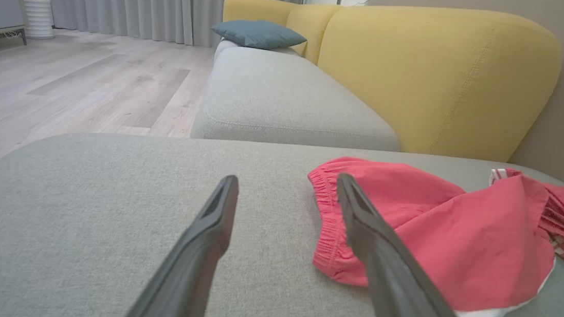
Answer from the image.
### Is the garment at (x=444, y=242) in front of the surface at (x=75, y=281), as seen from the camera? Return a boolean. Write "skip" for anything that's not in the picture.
False

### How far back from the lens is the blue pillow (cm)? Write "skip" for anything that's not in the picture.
157.5 centimetres

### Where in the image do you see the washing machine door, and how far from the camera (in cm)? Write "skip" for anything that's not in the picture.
skip

